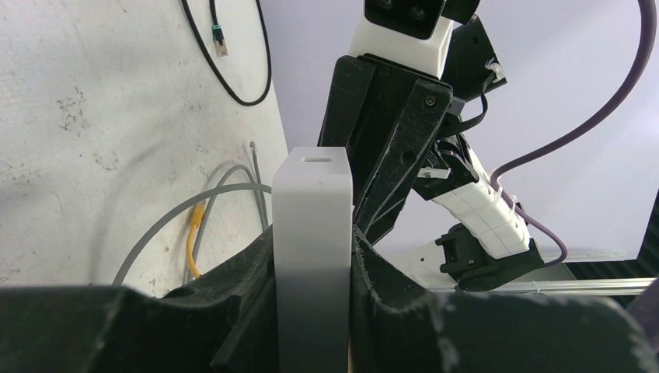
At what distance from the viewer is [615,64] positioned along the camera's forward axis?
2.326 ft

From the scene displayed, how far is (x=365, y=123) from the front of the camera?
8.14 inches

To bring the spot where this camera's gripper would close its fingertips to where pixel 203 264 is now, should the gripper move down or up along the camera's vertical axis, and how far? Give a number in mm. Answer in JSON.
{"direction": "down", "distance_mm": 76}

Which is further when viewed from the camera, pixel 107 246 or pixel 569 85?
pixel 569 85

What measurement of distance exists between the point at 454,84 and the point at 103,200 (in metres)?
0.299

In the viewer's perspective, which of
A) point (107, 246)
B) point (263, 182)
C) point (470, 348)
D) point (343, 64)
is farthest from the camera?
point (263, 182)

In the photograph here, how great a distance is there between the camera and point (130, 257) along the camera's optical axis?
304 millimetres

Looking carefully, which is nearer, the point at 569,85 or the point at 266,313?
the point at 266,313

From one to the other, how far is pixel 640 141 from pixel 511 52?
0.404m

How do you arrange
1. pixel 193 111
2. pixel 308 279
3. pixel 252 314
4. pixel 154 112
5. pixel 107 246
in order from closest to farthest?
1. pixel 252 314
2. pixel 308 279
3. pixel 107 246
4. pixel 154 112
5. pixel 193 111

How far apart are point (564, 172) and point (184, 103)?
2.912ft

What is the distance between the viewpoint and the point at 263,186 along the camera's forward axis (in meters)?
0.608

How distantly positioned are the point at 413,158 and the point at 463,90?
3.93 inches

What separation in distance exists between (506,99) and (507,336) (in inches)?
33.44

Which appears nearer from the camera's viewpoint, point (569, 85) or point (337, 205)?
point (337, 205)

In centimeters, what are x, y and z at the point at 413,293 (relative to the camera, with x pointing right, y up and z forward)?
(1.9, -2.2, 7.3)

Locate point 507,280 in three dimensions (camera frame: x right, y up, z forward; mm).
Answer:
(246, -123, 455)

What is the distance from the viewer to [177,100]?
1.291ft

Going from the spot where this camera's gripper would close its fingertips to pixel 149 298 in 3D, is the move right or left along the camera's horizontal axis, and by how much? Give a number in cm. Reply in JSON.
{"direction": "left", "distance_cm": 1.6}

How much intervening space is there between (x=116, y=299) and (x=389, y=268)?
7.0cm

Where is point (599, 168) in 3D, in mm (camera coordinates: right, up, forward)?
(679, 56, 830)

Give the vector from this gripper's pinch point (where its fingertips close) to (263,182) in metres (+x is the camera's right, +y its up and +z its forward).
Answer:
(-0.117, 0.033, 0.490)

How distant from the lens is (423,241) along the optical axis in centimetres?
93.9

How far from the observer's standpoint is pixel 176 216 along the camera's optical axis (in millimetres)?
376

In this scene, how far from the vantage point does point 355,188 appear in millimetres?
217

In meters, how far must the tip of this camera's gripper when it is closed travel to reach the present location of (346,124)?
0.076

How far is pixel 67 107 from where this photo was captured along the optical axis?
25.5 cm
